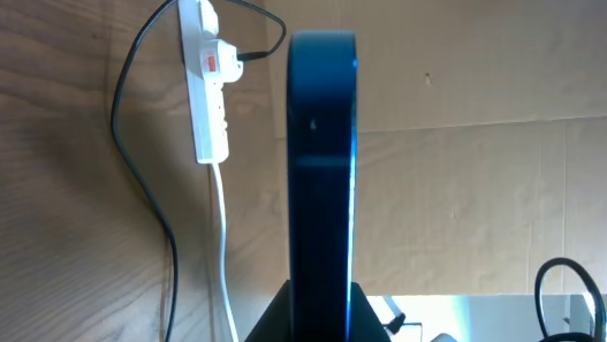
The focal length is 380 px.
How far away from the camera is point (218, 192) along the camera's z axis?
52.1 centimetres

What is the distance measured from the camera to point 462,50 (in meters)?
0.81

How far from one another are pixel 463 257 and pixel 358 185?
0.31 metres

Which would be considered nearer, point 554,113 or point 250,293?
point 250,293

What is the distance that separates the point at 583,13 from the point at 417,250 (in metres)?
0.64

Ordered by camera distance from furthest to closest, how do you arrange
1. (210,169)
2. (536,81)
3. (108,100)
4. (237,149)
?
(536,81) → (237,149) → (210,169) → (108,100)

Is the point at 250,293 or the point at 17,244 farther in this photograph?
the point at 250,293

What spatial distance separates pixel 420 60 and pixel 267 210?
48.1cm

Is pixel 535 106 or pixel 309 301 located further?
pixel 535 106

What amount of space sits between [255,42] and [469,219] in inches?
24.94

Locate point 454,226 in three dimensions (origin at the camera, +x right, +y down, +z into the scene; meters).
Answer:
(0.361, 0.132, 0.875)

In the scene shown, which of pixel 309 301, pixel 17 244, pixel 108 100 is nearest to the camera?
pixel 309 301

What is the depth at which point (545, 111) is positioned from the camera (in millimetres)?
798

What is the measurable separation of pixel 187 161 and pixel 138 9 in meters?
0.17

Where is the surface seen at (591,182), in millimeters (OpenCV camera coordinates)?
(652, 26, 801)

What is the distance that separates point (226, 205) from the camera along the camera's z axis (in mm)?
582

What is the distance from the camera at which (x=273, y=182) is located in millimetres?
886

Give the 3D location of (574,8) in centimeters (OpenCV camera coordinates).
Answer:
(57.6, -34.6, 75.3)

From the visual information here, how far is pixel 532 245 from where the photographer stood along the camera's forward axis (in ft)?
2.78

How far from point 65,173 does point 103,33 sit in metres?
0.13

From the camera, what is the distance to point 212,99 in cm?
48.9

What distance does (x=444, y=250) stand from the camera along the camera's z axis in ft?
2.92

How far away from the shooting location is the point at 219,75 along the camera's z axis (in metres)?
0.46
